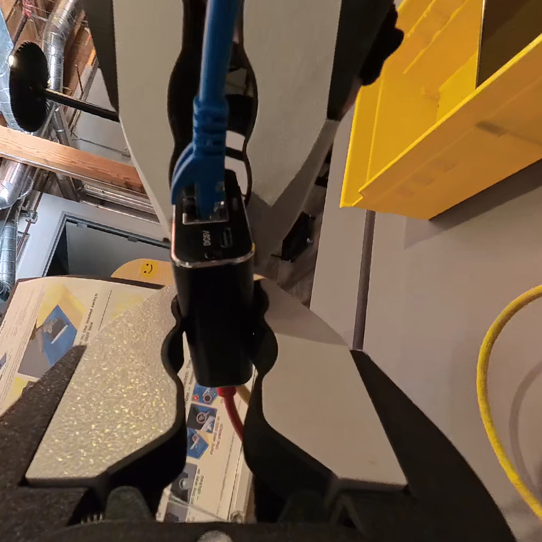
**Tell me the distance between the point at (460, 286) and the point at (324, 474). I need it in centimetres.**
approximately 33.8 centimetres

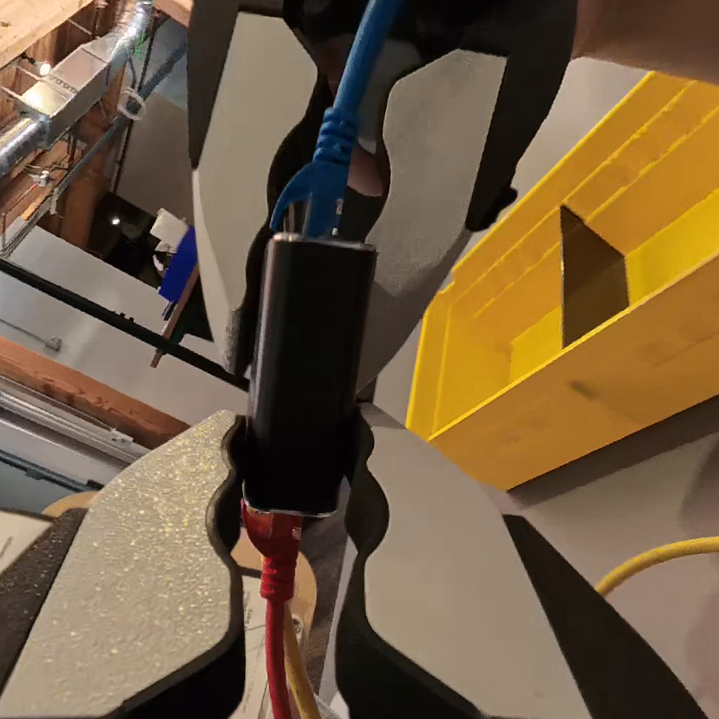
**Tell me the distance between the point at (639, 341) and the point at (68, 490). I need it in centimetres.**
approximately 438.3 centimetres

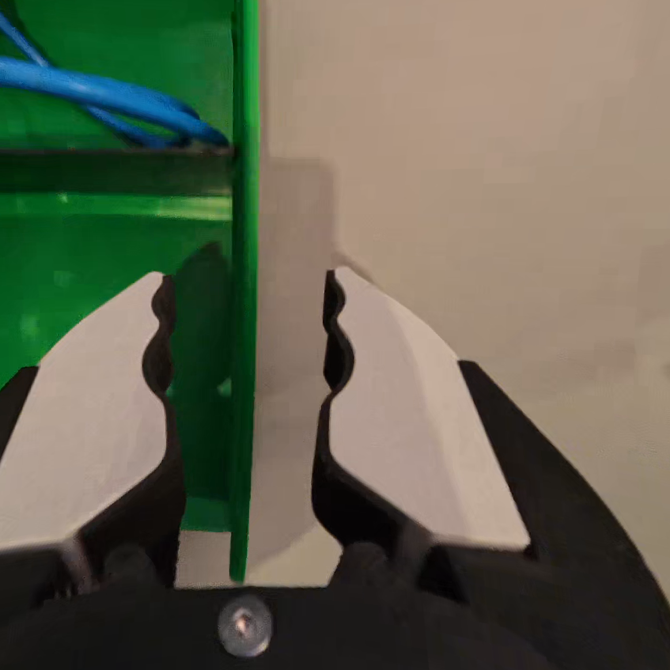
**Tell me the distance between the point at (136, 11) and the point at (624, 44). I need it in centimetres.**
approximately 24.0 centimetres

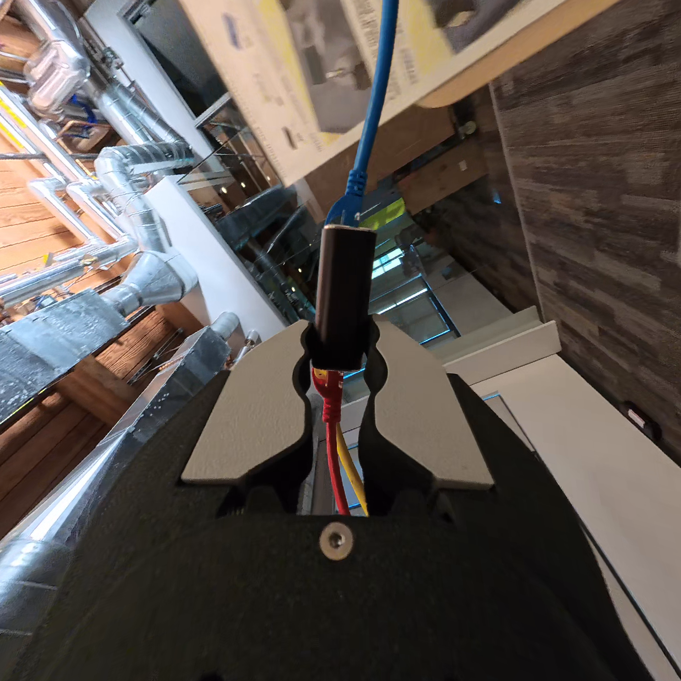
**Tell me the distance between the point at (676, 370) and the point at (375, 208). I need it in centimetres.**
approximately 385.5 centimetres

